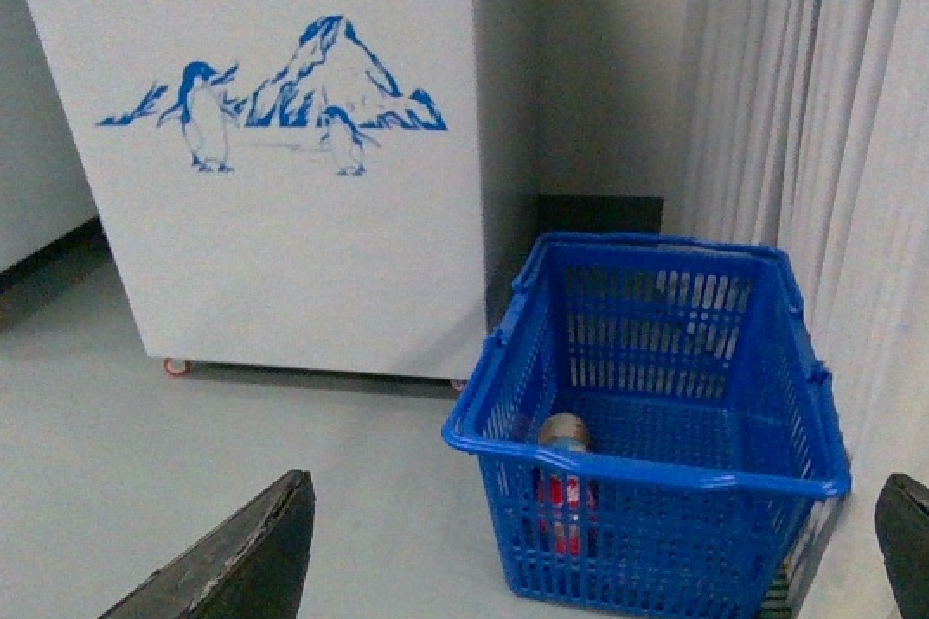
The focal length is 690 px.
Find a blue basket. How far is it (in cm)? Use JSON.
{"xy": [665, 339], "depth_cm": 92.5}
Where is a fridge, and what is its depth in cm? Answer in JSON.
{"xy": [296, 97], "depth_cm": 76.1}
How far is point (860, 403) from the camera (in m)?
0.53
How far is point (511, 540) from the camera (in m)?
0.67
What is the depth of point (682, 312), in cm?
90.6
